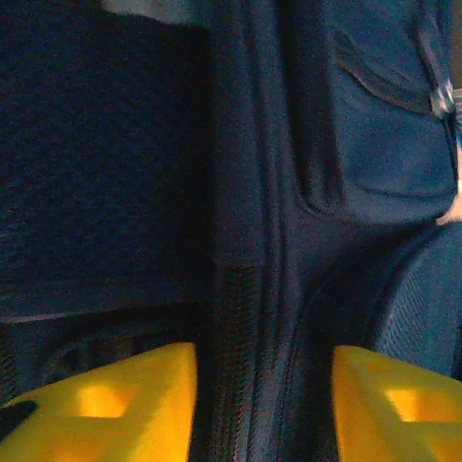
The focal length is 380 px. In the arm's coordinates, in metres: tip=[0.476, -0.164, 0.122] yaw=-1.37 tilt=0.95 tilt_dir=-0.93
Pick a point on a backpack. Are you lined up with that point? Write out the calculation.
Backpack: pixel (259, 235)
Spot straight below the gripper: (264, 365)
Offset right in the image ≈ -0.006 m
Offset up in the image ≈ 0.033 m
Image right, in the arm's axes = (cos(yaw), sin(yaw)) = (cos(-1.37), sin(-1.37)) = (0.199, -0.980)
Image up, in the arm's axes = (-sin(yaw), cos(yaw)) = (0.980, 0.199)
Move = offset right · image right + offset up · image up = -0.006 · (0.199, -0.980) + 0.033 · (0.980, 0.199) = (0.031, 0.012) m
New position = tip + move = (0.476, -0.164) + (0.031, 0.012) = (0.507, -0.152) m
Length of the move = √(0.031² + 0.012²) = 0.033 m
Lined up (within 0.02 m)? 0.033 ≥ 0.02, so no
